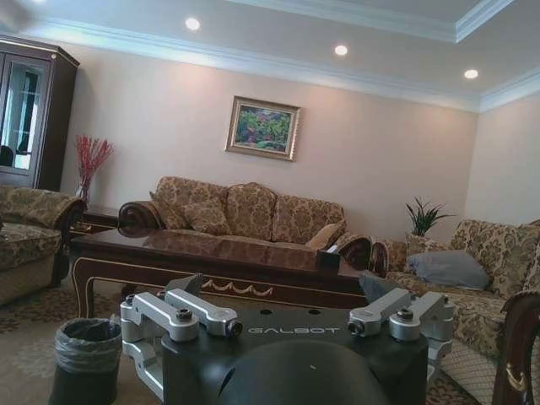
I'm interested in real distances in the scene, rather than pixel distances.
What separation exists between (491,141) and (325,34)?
2276mm

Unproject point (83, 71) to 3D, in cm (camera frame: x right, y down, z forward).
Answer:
(-206.7, -152.0, 372.8)

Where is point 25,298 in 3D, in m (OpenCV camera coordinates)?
(-1.538, 0.600, 2.099)

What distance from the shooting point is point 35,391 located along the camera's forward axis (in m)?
1.25

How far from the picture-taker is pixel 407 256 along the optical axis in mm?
2638

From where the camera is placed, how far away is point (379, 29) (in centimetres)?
294.8

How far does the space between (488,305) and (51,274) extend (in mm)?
2748

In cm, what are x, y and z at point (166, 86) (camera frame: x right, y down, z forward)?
(-113.7, -135.8, 377.7)

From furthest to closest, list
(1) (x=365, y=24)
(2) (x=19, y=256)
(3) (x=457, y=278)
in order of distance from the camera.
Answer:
(1) (x=365, y=24) → (3) (x=457, y=278) → (2) (x=19, y=256)

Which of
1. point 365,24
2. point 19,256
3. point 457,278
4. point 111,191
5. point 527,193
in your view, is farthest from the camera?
point 111,191

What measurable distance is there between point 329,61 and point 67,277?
336.0 centimetres

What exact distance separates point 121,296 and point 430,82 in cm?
391.1

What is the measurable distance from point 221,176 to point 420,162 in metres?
2.39

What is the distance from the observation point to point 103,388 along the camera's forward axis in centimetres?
119.8

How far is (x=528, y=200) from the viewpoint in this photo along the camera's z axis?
3116 mm

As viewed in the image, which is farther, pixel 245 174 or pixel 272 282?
pixel 245 174

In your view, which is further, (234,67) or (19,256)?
(234,67)

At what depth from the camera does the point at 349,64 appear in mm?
3727

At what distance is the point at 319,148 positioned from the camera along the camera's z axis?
12.783 ft

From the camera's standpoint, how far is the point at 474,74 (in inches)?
137.79

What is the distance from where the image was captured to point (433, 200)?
3.96m

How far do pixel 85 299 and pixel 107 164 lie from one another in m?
2.40
